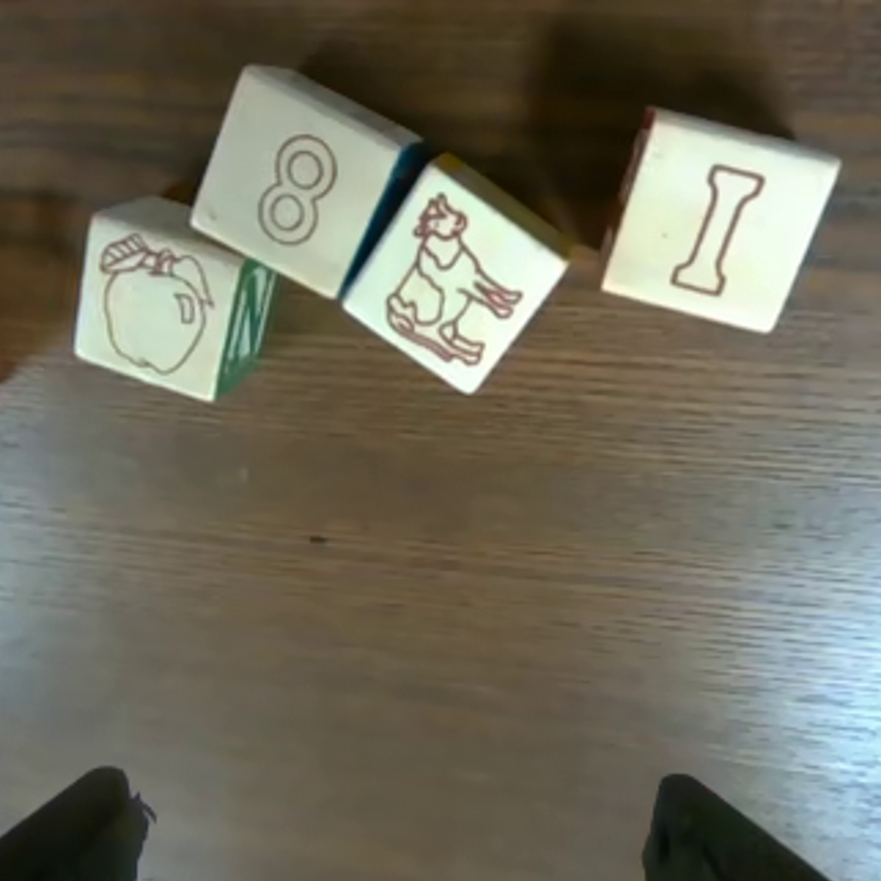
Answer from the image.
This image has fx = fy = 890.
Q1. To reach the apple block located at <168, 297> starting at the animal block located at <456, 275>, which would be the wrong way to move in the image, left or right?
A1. right

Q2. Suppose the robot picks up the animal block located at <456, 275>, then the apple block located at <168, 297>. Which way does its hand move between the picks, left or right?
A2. left

